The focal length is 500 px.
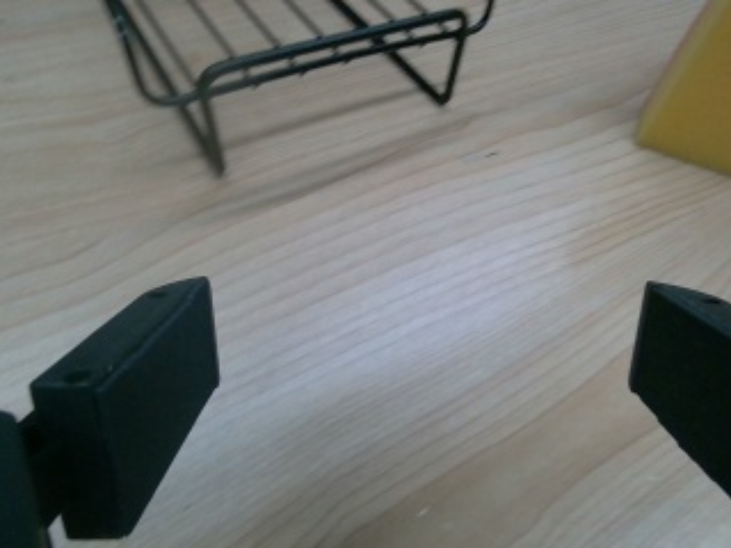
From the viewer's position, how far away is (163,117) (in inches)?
8.16

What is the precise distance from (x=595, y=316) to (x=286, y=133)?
14.0cm

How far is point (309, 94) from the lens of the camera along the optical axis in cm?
22.5

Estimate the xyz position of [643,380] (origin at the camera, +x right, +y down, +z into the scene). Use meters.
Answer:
(0.049, 0.019, 0.087)

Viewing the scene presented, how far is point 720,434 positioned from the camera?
0.236ft

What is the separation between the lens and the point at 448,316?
0.16 m

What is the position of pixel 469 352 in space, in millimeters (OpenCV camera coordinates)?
(33, 25, 157)

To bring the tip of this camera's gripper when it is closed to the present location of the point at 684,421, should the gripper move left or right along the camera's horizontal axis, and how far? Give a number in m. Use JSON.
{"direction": "right", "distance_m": 0.040}

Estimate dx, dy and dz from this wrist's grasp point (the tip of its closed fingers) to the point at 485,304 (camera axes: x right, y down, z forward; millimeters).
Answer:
(29, 3, 54)

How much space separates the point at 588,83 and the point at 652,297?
0.20 m

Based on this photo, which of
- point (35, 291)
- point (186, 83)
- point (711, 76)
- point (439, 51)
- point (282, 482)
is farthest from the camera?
point (439, 51)

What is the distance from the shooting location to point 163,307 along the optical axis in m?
0.08

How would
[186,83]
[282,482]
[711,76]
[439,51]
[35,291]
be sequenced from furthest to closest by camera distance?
[439,51] → [186,83] → [711,76] → [35,291] → [282,482]

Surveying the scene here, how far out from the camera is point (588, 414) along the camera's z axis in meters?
0.15

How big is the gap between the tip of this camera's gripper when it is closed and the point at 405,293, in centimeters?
5.5

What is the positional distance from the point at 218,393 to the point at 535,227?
129 mm

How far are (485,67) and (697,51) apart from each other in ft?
0.31

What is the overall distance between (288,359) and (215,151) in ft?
0.27

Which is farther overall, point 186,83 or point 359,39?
point 186,83

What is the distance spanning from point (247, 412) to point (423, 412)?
0.05 metres

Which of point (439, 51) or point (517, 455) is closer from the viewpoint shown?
point (517, 455)

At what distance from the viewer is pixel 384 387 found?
14.8 centimetres

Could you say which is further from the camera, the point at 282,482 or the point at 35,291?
the point at 35,291

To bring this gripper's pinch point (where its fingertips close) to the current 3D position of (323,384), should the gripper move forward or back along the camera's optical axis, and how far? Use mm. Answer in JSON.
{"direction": "forward", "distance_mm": 33}

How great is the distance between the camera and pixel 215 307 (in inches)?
6.25

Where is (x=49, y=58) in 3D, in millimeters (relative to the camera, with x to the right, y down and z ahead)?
(-142, -97, 223)

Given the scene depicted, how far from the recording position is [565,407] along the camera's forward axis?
0.15 metres
